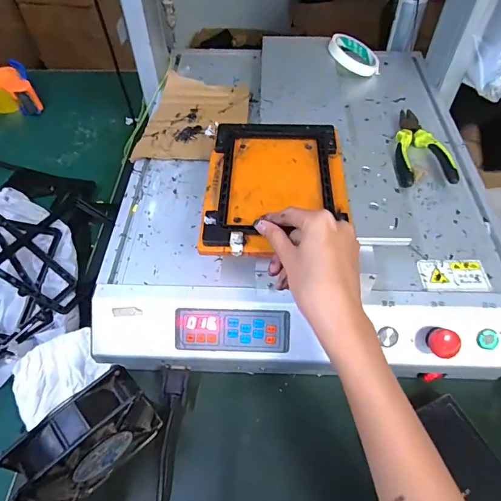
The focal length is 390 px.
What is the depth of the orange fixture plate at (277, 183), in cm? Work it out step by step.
Opposite edges: (203, 200), (348, 200)
Actual span parallel to the image plane ≈ 16.1 cm
Apparent span = 348 - 203 = 145 px
Distance = focal length × actual span / apparent span = 390 × 16.1 / 145 = 43.3 cm
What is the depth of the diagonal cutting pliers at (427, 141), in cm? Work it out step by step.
Opposite edges: (407, 109), (407, 188)
Actual span parallel to the image plane ≈ 10.7 cm
Apparent span = 188 - 109 = 79 px
Distance = focal length × actual span / apparent span = 390 × 10.7 / 79 = 52.8 cm
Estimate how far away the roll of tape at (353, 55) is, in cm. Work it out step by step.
Opposite edges: (329, 40), (379, 73)
Actual span parallel to the image plane ≈ 10.1 cm
Apparent span = √((379 - 329)² + (73 - 40)²) = 60 px
Distance = focal length × actual span / apparent span = 390 × 10.1 / 60 = 65.7 cm
